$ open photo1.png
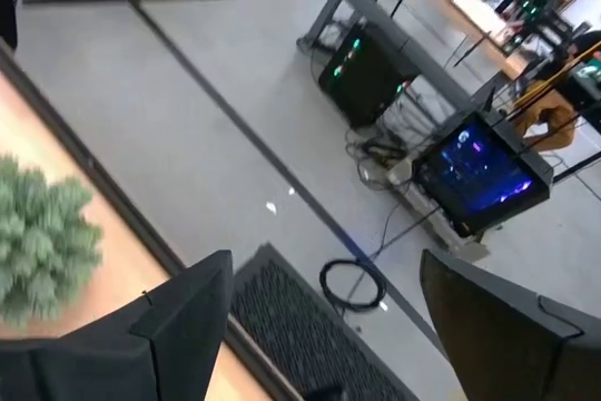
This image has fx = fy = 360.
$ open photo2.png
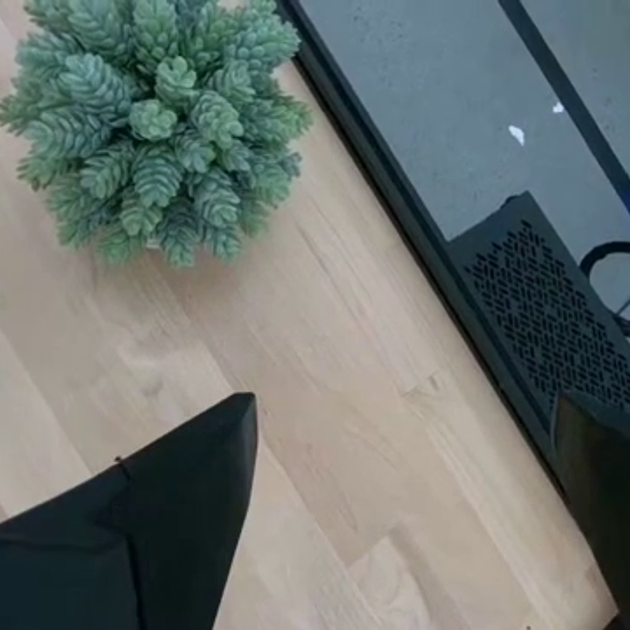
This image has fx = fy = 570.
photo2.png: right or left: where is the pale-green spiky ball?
Left.
